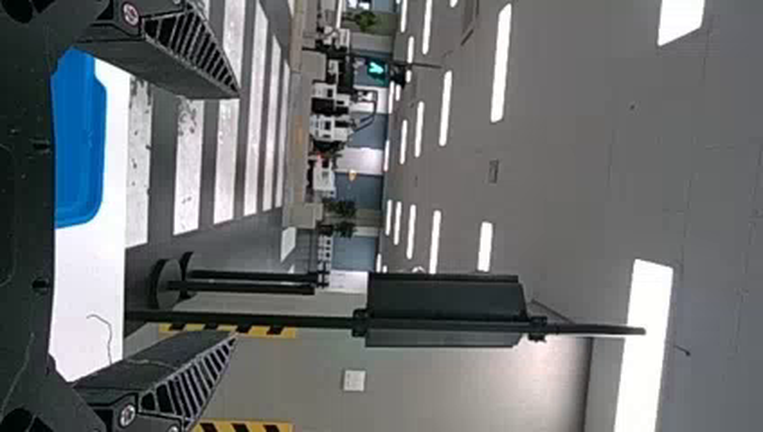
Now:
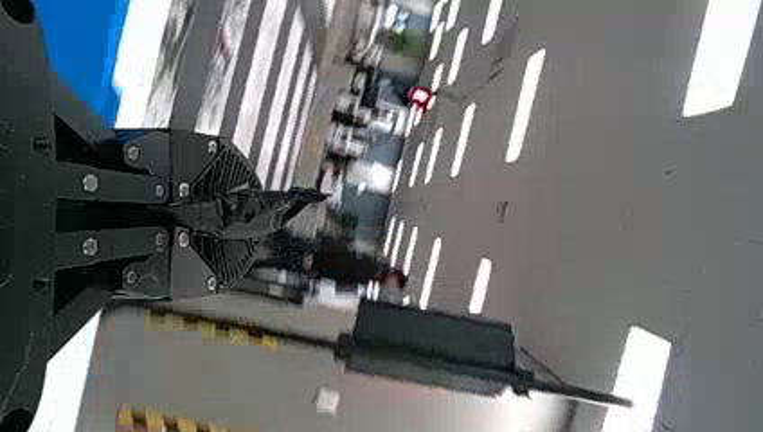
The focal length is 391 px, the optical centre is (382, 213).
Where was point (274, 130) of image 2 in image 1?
[256, 130]
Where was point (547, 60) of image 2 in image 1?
[514, 14]
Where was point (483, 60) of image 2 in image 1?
[454, 24]
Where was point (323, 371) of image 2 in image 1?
[344, 352]
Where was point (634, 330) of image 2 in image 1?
[637, 263]
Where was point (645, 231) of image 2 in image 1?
[634, 166]
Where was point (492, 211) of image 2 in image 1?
[484, 174]
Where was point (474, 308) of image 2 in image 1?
[481, 268]
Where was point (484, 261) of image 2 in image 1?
[485, 225]
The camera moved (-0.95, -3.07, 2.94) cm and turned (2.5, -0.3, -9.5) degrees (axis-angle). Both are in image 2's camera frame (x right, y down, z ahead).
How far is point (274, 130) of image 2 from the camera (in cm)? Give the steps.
In image 1: (256, 130)
Lens distortion: small
Without the rotation = (256, 130) rotated by (-2.5, 0.3, 9.5) degrees = (273, 129)
Parallax in x = 273 - 274 = -1 px, too small to triangulate
Estimated depth ≈ 369.5 cm
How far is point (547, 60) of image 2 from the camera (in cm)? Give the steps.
In image 1: (514, 14)
Lens distortion: small
Without the rotation = (514, 14) rotated by (-2.5, 0.3, 9.5) degrees = (543, 59)
Parallax in x = 543 - 547 = -4 px, too small to triangulate
Estimated depth ≈ 375.2 cm
